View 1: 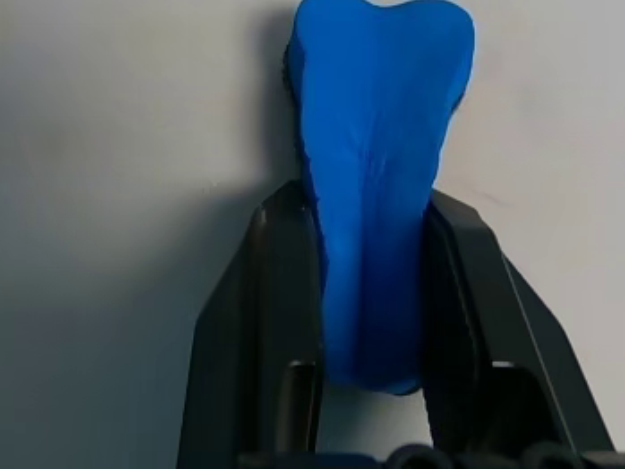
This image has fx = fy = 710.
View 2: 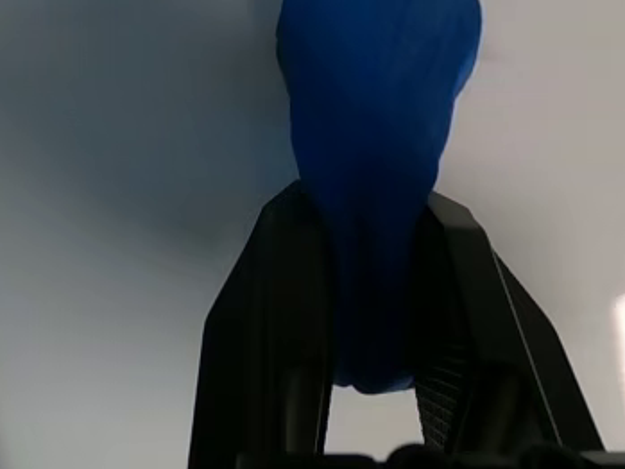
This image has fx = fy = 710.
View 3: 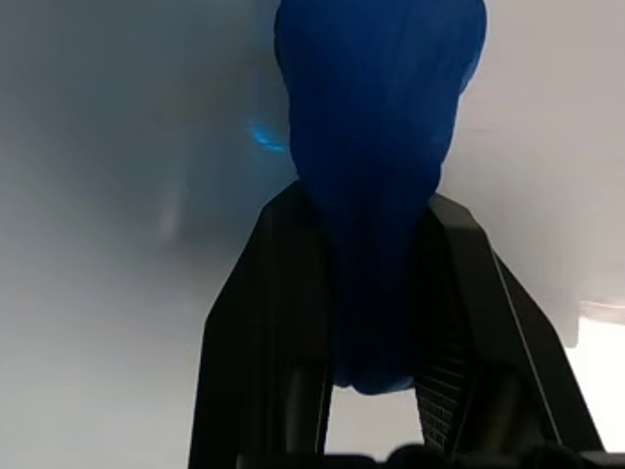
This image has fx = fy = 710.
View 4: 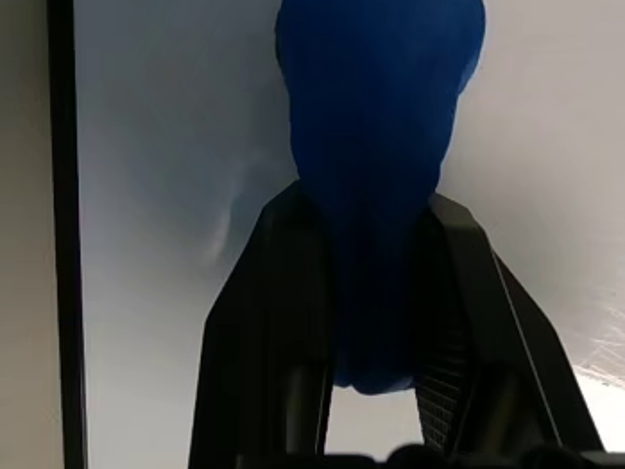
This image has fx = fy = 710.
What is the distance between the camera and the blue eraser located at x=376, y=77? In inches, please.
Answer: 4.5 inches
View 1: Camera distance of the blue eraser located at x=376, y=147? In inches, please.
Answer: 5.1 inches
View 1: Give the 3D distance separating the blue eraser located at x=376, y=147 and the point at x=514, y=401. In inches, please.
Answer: 2.2 inches
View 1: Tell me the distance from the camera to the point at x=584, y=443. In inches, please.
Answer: 3.1 inches
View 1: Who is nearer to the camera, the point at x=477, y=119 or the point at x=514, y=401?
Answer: The point at x=514, y=401
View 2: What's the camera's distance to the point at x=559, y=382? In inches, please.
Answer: 3.5 inches
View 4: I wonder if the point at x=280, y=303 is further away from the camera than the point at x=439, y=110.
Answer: Nope
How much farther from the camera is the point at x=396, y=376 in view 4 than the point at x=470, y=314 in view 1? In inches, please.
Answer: 1.3 inches
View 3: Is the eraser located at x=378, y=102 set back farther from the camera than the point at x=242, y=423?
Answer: Yep
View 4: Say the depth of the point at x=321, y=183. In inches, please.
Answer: 4.7 inches
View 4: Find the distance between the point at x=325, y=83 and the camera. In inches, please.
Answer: 4.6 inches
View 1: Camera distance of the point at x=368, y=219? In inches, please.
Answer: 4.8 inches
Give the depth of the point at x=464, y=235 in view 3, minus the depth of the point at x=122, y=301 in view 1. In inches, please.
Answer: -1.2 inches
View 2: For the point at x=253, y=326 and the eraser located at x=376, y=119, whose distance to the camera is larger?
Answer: The eraser located at x=376, y=119
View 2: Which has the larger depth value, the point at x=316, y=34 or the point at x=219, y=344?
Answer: The point at x=316, y=34
